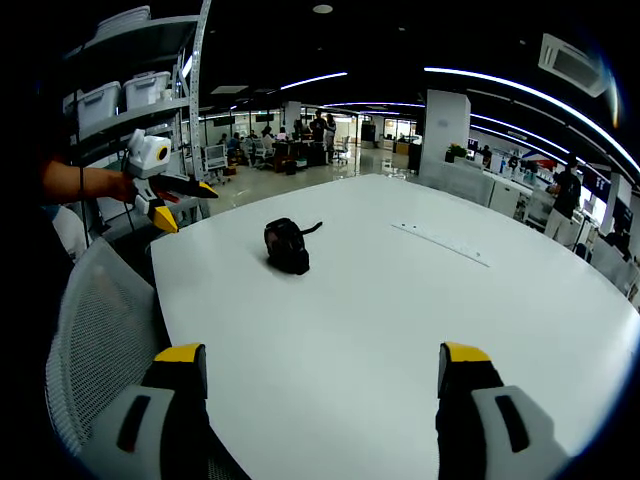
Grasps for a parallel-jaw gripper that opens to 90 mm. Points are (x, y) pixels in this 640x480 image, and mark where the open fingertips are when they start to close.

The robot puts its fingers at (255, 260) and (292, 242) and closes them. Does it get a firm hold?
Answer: No

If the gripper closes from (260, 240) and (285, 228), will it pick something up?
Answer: Yes

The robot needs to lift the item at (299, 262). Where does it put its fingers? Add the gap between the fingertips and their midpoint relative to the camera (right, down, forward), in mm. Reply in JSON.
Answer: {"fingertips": [[262, 240], [307, 236]], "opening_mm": 84, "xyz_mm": [-71, -16, 384]}

